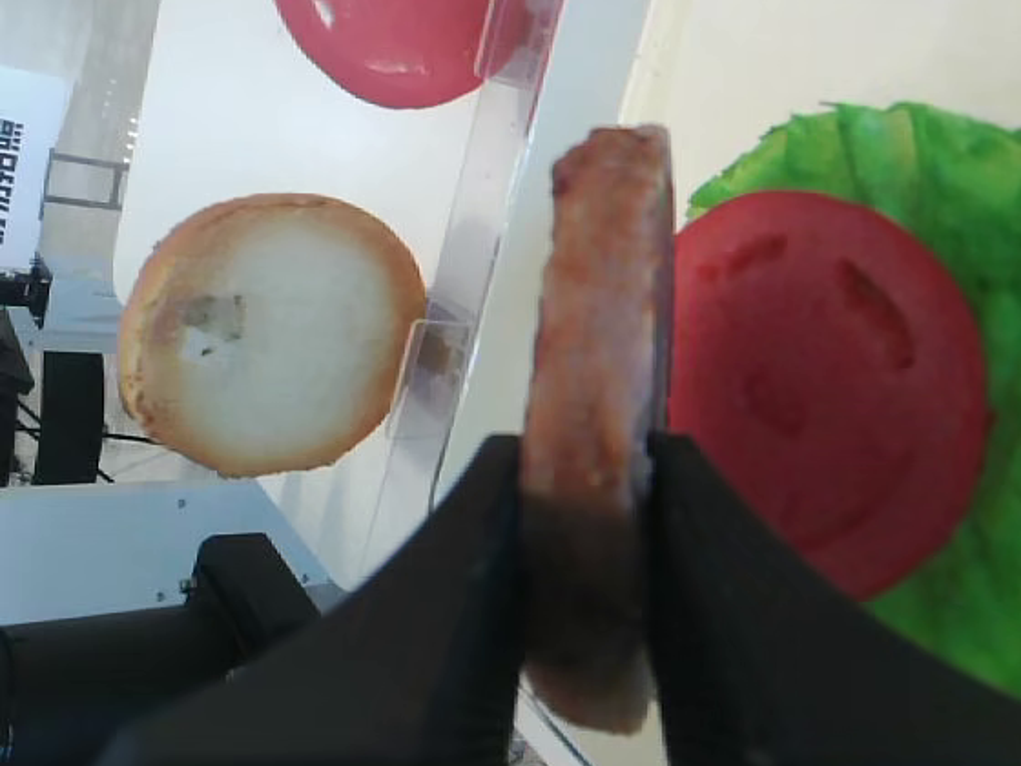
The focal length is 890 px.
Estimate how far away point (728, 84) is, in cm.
22.8
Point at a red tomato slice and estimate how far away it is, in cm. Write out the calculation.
Location: (828, 362)
Edge pixels: (686, 228), (967, 504)
Apparent span = sqrt((967 - 686)**2 + (504 - 228)**2) = 394 px
Real span ~ 7.7 cm
Distance = focal length * real span / apparent span = 890 * 7.7 / 394 = 17.4 cm
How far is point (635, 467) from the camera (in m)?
0.099
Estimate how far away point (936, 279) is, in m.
0.152
